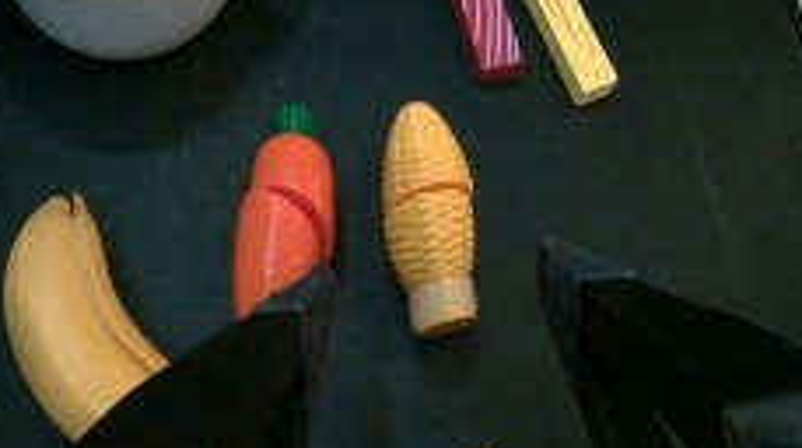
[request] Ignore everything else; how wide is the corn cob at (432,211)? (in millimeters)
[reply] 37 mm
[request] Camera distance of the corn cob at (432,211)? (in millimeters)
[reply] 216 mm
